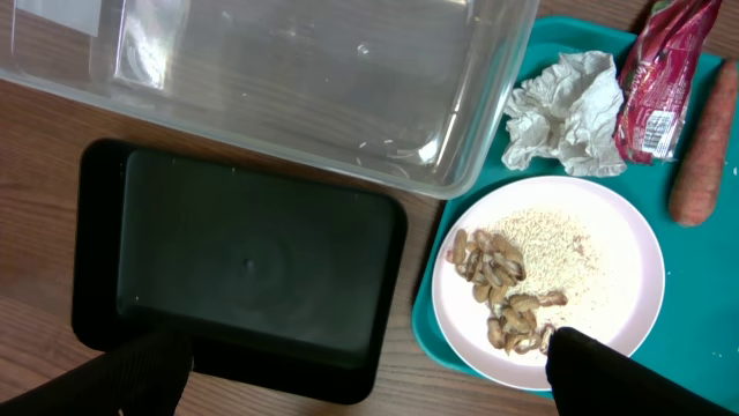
left/right distance from the fingertips to the black tray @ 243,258
Left: 11.8 centimeters
Test item: indicate whether the plate @ 619,230 is located left or right of the gripper.
Right
Estimate depth: the black tray.
34.6 centimeters
